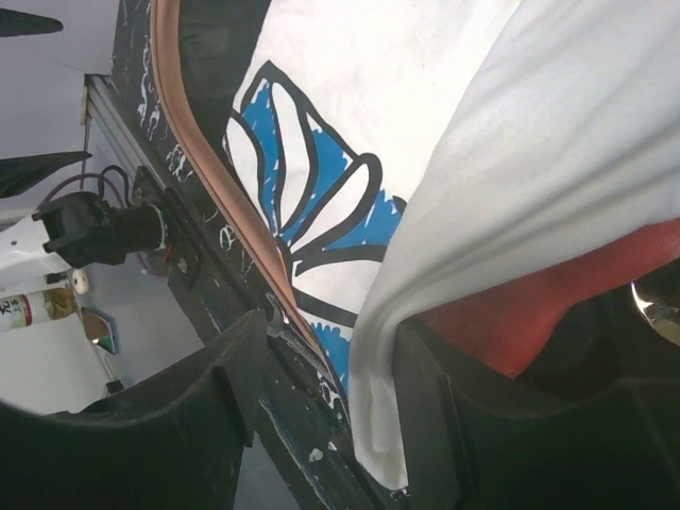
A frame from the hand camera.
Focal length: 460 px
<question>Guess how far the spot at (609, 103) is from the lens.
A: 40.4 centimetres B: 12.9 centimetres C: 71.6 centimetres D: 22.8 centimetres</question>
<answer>B</answer>
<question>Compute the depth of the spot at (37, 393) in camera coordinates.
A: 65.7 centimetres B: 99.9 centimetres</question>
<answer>B</answer>
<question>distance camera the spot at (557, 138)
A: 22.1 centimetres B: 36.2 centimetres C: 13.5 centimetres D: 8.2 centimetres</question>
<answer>C</answer>
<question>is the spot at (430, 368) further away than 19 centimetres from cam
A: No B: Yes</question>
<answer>A</answer>
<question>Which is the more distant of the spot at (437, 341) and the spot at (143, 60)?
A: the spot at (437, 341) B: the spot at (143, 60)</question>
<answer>B</answer>
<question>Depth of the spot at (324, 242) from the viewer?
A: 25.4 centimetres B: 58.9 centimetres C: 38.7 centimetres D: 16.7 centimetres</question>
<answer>A</answer>
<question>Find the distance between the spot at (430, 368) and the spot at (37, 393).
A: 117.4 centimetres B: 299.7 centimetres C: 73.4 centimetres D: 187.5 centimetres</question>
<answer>A</answer>
